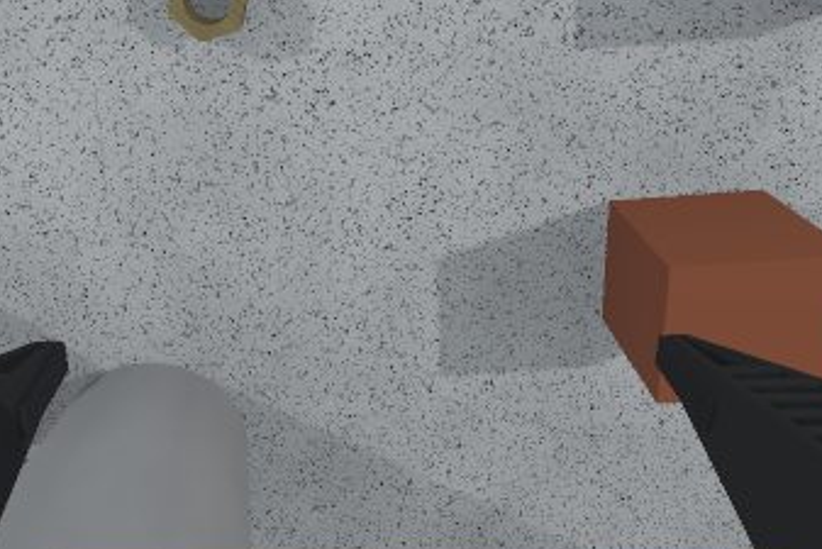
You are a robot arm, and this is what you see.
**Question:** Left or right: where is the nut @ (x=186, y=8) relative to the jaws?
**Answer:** Left

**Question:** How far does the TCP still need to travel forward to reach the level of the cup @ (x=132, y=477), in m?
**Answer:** 0.056 metres

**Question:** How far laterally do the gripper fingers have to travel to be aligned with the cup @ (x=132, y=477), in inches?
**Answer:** 2.2 inches to the left

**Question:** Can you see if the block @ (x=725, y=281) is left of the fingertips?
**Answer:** No

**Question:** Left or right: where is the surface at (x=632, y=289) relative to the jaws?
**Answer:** Right

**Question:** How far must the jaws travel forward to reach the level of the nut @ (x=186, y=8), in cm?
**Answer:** 10.3 centimetres

